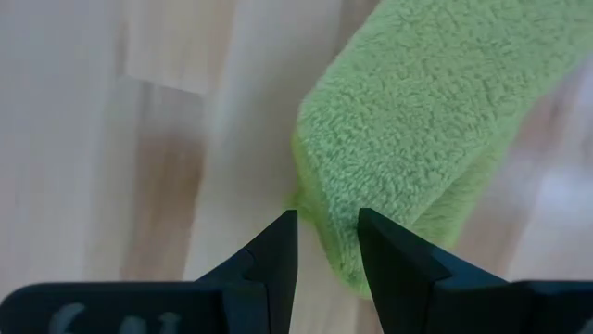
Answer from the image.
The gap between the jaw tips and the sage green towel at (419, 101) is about 6 cm.
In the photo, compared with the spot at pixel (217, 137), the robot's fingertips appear lower.
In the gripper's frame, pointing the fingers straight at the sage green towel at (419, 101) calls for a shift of 4 cm right and 4 cm up.
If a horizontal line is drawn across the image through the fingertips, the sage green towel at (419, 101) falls above it.
